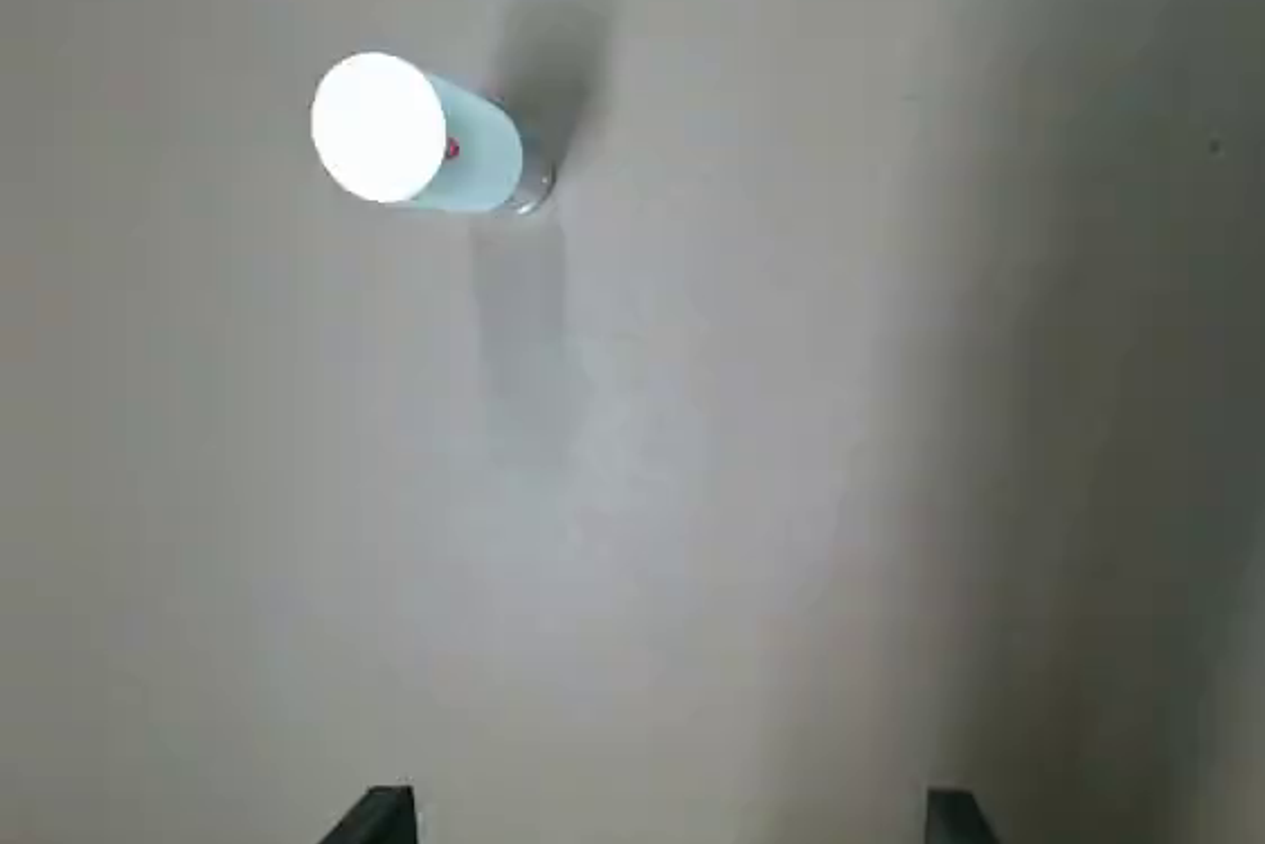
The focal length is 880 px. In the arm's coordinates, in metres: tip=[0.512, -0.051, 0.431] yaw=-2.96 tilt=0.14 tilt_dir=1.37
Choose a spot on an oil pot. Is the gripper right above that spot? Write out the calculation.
Oil pot: at (422, 136)
Where the gripper would land: (758, 426)
Gap right in the image: about -0.138 m
Gap up in the image: about 0.153 m
Image right, in the arm's axes = (cos(yaw), sin(yaw)) = (cos(-2.96), sin(-2.96)) = (-0.984, -0.181)
Image up, in the arm's axes = (-sin(yaw), cos(yaw)) = (0.181, -0.984)
Move = gap right * image right + gap up * image up = -0.138 * (-0.984, -0.181) + 0.153 * (0.181, -0.984) = (0.163, -0.126) m
Target = tip + move = (0.512, -0.051) + (0.163, -0.126) = (0.675, -0.177) m
Length of the move = sqrt(0.163^2 + (-0.126)^2) = 0.206 m
Lined up (within 0.02 m)? 0.206 >= 0.02, so no
